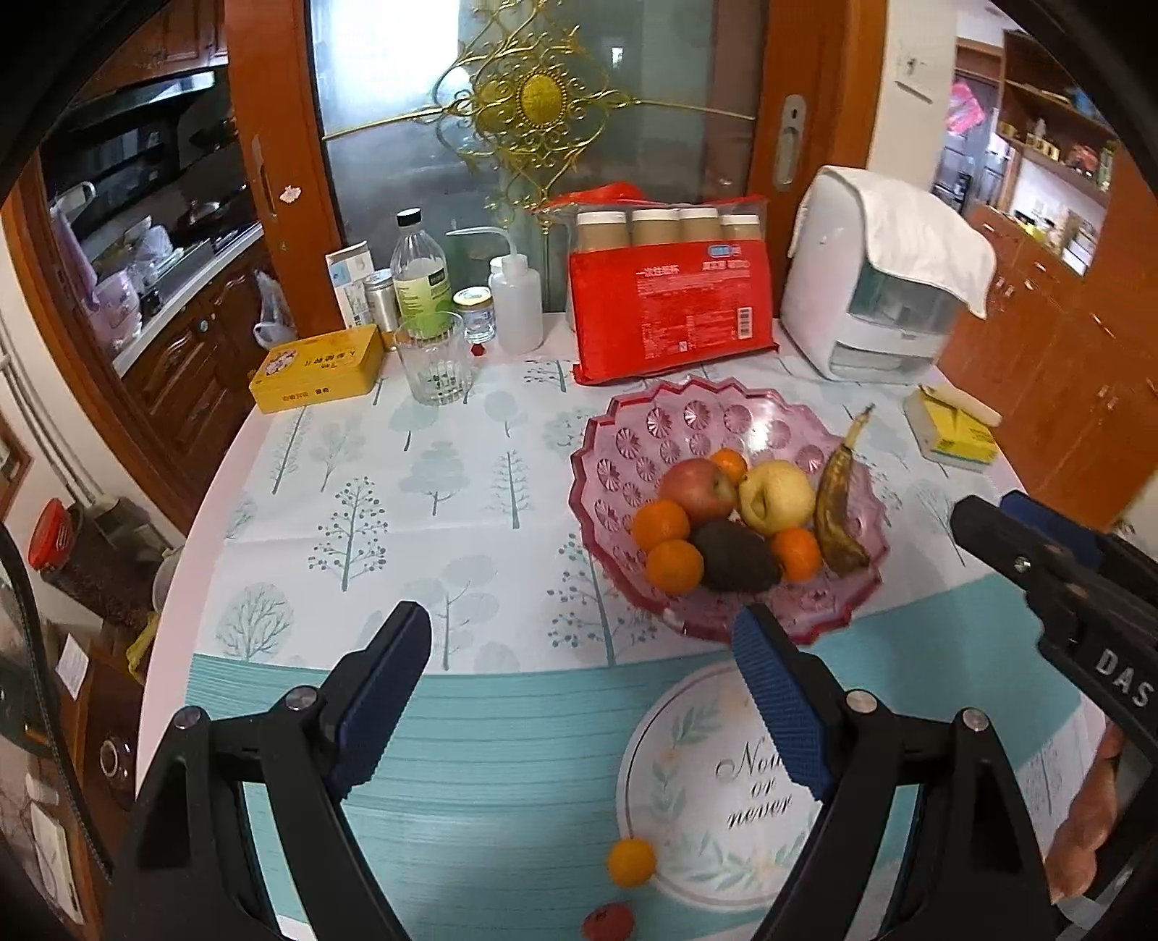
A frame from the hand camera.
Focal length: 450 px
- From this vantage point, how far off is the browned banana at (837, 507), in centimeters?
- Around 33.0 cm.
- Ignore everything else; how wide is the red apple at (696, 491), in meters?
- 0.064 m wide.
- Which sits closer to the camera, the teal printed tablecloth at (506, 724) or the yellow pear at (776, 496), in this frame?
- The teal printed tablecloth sits closer.
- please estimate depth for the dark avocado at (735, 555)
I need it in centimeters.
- 31.4 cm or so.
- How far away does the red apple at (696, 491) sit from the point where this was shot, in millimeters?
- Close to 351 mm.
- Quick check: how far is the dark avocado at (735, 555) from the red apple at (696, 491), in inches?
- Just about 2.5 in.
